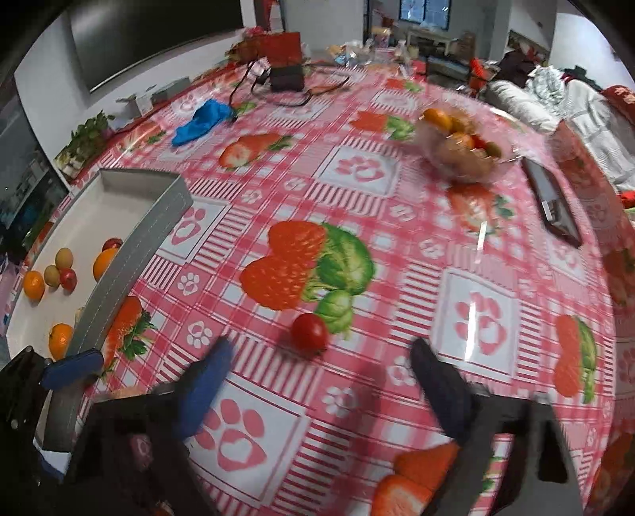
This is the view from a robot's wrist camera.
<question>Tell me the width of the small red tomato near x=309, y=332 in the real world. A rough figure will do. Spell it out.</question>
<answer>twenty millimetres</answer>
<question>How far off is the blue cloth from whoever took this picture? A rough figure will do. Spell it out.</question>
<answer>two hundred eighty-one millimetres</answer>
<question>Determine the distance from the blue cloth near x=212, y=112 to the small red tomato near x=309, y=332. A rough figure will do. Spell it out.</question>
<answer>three hundred forty-seven millimetres</answer>
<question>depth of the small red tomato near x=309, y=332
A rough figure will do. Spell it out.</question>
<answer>one hundred twenty-four millimetres</answer>
